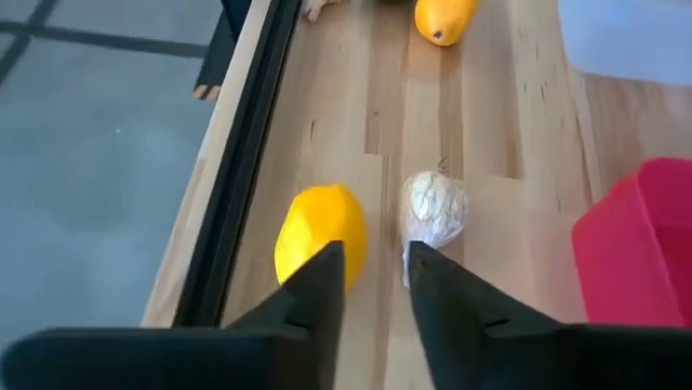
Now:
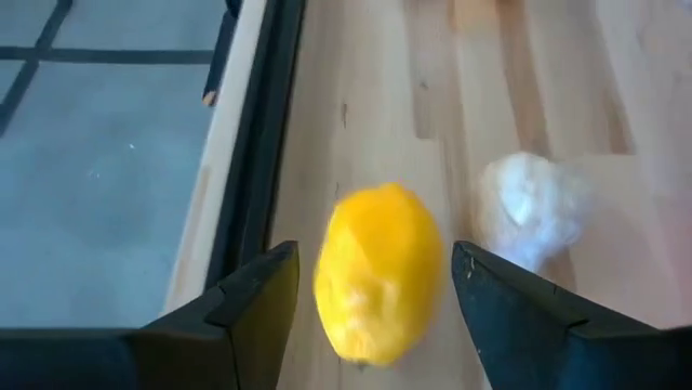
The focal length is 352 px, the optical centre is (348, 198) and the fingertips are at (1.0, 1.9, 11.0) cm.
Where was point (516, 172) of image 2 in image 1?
[422, 183]
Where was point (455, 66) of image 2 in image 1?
[402, 101]
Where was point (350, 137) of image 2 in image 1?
[315, 147]
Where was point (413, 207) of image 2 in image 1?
[347, 201]
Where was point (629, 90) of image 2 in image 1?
[527, 132]
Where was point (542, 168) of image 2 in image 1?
[439, 182]
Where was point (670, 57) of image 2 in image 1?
[560, 111]
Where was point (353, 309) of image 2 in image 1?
[299, 265]
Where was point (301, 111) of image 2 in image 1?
[279, 123]
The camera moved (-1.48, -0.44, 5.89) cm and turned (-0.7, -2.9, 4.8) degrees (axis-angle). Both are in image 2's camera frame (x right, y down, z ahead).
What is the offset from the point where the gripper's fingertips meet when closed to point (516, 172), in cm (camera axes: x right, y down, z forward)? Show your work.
Same point in image 1: (422, 183)
Lens distortion: small
With the camera's turn undone = (422, 183) rotated by (0.7, 2.9, -4.8) degrees = (439, 172)
Shift in x = 439 - 516 = -77 px
Pixels from centre = 439 - 348 = 91 px
Depth = (focal length × move right - pixels from centre × move ahead) / shift = (352 × (-1.48) - 91 × 5.89) / (-77) = (-520.96 - 535.99) / (-77) = -1056.95 / (-77) = 13.7 cm
Right of the camera = (x - centre x) × depth / focal length = (516 - 348) × 13.7 / 352 = 6.5 cm
Down from the camera = (y - centre y) × depth / focal length = (172 - 198) × 13.7 / 352 = -1.0 cm
From the fingertips = (right, down, depth) - fingertips = (6.5, -1.0, 13.7) - (1.0, 1.9, 11.0) = (5.5, -2.9, 2.7) cm
Is that point where the fingertips would close? no
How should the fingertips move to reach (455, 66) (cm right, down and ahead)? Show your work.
Same point in image 1: (402, 101)
Lens distortion: small
With the camera's turn undone = (402, 101) rotated by (0.7, 2.9, -4.8) degrees = (412, 91)
Shift in x = 412 - 455 = -43 px
Pixels from centre = 412 - 348 = 64 px
Depth = (focal length × move right - pixels from centre × move ahead) / shift = (352 × (-1.48) - 64 × 5.89) / (-43) = (-520.96 - 376.96) / (-43) = -897.92 / (-43) = 20.9 cm
Right of the camera = (x - centre x) × depth / focal length = (455 - 348) × 20.9 / 352 = 6.4 cm
Down from the camera = (y - centre y) × depth / focal length = (66 - 198) × 20.9 / 352 = -7.8 cm
From the fingertips = (right, down, depth) - fingertips = (6.4, -7.8, 20.9) - (1.0, 1.9, 11.0) = (5.4, -9.7, 9.9) cm
Is that point where the fingertips would close? no
